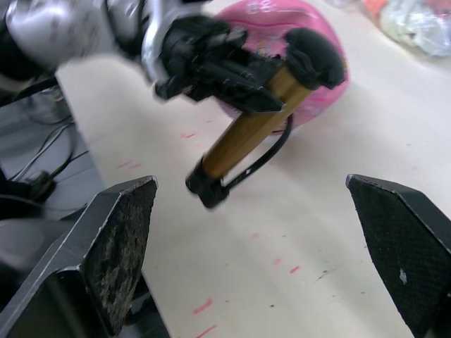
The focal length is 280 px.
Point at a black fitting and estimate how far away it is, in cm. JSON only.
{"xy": [315, 63], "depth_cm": 16.6}
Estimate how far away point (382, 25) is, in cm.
53.9
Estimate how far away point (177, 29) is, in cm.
20.2
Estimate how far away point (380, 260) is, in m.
0.080
